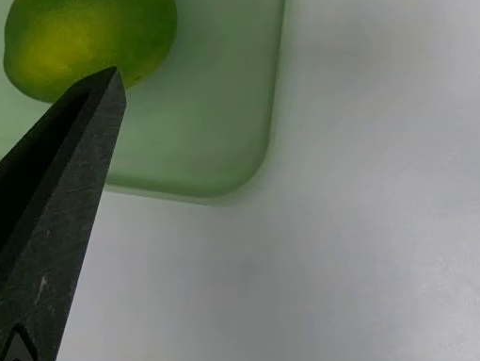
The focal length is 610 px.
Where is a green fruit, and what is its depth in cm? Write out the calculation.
Location: (90, 23)
Edges: (5, 36), (175, 5)
Size in pixels = sqrt((175 - 5)^2 + (36 - 5)^2) = 173 px
Physical size ≈ 7.7 cm
Distance from the camera = focal length * physical size / size in pixels = 610 * 7.7 / 173 = 27.2 cm
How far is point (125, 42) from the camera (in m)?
0.268
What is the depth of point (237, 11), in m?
0.315
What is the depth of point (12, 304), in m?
0.071
